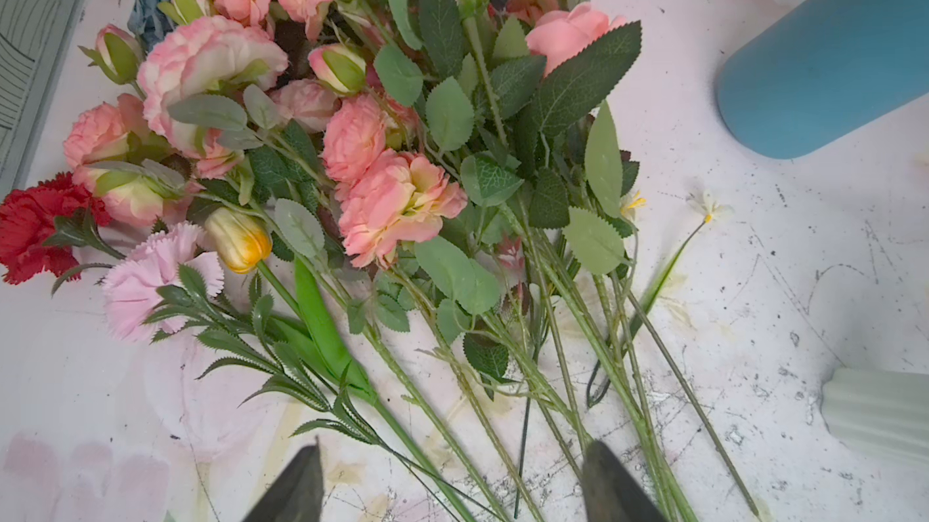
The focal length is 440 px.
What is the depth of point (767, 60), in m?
0.327
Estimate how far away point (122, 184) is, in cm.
28.0
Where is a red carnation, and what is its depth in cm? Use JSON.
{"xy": [29, 233], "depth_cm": 25.7}
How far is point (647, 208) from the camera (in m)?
0.356
